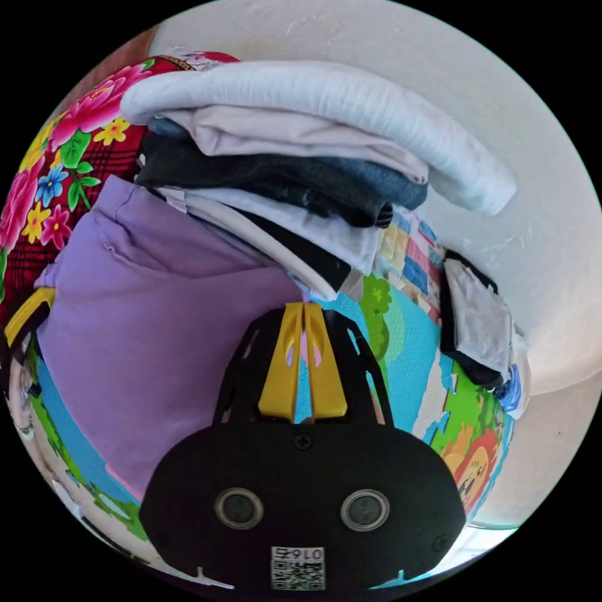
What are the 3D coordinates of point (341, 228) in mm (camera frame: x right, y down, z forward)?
(37, -74, 158)

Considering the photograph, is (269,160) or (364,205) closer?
(269,160)

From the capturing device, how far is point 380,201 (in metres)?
0.13

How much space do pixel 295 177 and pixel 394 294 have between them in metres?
0.23

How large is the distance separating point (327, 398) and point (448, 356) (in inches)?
12.70

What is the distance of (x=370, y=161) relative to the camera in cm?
10.0

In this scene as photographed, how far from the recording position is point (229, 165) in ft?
0.37

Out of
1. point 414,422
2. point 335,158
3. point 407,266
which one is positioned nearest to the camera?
point 335,158

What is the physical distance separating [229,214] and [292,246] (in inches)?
2.82

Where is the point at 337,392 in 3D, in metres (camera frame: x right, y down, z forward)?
(0.013, 0.034, 0.064)

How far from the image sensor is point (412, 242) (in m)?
0.35

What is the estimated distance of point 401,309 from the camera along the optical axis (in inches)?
10.20

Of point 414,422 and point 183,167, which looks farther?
point 414,422

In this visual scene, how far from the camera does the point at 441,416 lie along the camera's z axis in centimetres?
21.0

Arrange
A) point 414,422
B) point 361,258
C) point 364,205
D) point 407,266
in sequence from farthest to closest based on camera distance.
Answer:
1. point 407,266
2. point 414,422
3. point 361,258
4. point 364,205

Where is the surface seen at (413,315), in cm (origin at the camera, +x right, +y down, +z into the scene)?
(18.5, 1.7, 26.2)

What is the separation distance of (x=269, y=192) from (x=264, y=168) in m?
0.02

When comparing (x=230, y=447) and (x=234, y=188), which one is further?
(x=234, y=188)

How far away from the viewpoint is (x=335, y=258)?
6.18 inches

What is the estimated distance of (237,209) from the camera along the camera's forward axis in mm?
148

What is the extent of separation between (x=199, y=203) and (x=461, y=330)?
426 mm

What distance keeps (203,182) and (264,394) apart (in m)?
0.19

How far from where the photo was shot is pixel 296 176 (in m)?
0.12
